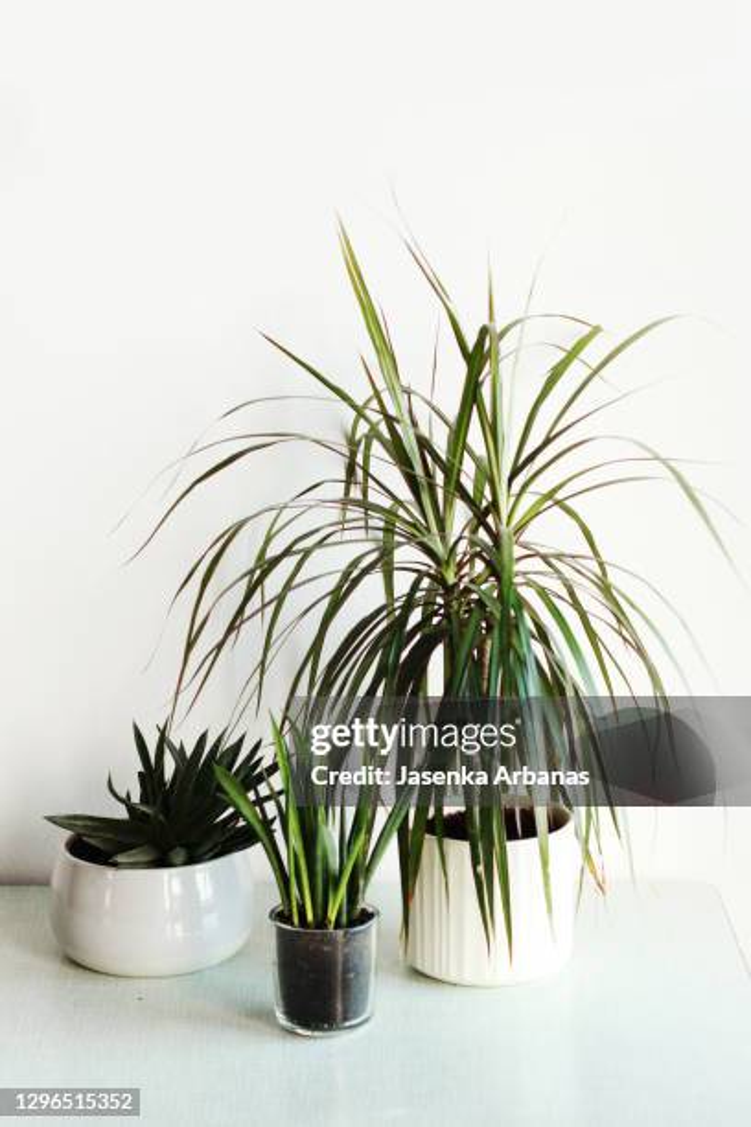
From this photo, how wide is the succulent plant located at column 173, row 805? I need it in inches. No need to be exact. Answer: 6 inches
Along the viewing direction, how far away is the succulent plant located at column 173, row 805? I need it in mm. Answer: 1606 millimetres
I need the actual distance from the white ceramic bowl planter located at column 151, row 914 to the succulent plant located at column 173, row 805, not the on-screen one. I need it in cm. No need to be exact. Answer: 9 centimetres
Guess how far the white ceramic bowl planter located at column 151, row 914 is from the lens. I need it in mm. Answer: 1569 millimetres
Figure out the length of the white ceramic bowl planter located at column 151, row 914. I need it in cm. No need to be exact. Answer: 16 centimetres
